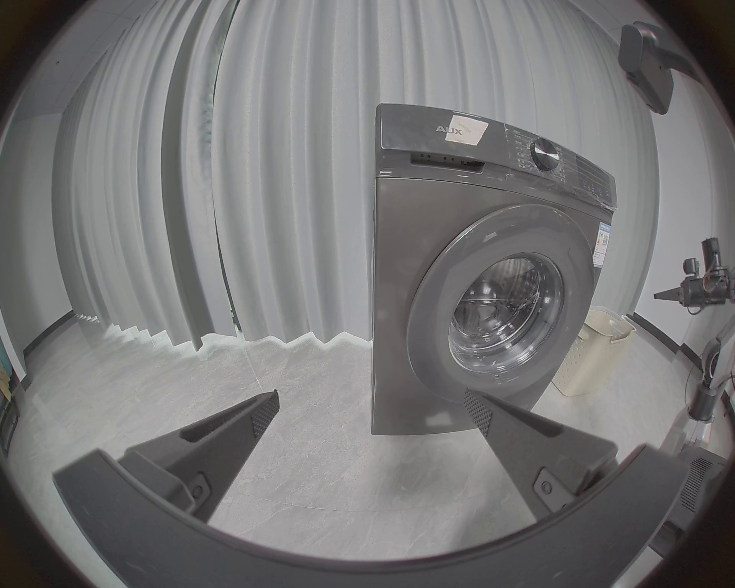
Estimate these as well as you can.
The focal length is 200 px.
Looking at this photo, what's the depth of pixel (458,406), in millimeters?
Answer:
Around 494 millimeters.
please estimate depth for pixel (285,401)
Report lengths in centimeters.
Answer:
The camera is 69.2 centimeters from pixel (285,401).
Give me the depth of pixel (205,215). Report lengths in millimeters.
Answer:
723 millimeters, roughly.
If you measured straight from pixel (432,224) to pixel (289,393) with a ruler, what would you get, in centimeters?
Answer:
I'd say 79.2 centimeters.
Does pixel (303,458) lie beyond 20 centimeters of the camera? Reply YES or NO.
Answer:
YES
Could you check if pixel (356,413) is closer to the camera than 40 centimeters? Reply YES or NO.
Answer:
NO
